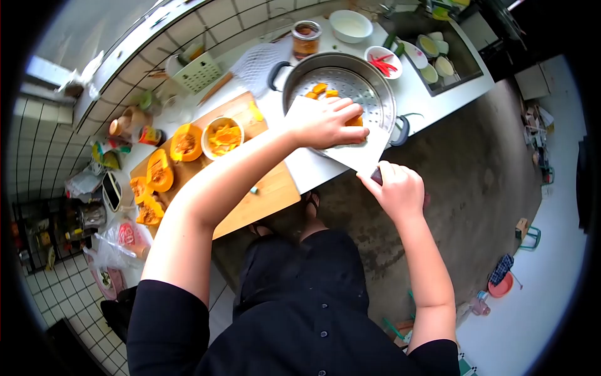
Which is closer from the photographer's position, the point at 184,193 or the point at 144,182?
the point at 184,193

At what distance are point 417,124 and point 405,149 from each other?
0.944m

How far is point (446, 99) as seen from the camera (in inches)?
20.56

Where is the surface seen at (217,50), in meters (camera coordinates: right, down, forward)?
(-0.266, -0.452, 0.482)

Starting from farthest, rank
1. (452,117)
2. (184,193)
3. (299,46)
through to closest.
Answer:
(452,117) > (299,46) > (184,193)

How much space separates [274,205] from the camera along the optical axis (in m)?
0.539

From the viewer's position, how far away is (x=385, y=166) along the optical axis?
11.78 inches

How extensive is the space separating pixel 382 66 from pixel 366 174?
0.413 meters

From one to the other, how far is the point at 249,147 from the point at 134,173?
0.570 m

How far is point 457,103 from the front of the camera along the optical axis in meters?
0.518

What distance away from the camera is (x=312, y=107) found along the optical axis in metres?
0.320

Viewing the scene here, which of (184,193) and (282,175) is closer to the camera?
(184,193)

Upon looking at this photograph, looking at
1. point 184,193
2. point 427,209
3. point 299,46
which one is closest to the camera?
point 184,193

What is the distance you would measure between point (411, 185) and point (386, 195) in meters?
0.044

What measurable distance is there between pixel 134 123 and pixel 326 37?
0.694 meters

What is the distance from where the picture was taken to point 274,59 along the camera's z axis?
1.618ft

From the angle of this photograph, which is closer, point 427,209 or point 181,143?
point 181,143

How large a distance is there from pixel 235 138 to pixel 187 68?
0.259 metres

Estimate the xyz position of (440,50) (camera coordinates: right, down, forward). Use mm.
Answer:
(718, -681, 574)

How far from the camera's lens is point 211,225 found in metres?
0.251

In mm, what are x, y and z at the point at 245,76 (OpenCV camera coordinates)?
(-154, -321, 482)

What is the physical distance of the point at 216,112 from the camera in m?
0.530

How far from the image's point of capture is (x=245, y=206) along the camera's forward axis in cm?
53.9
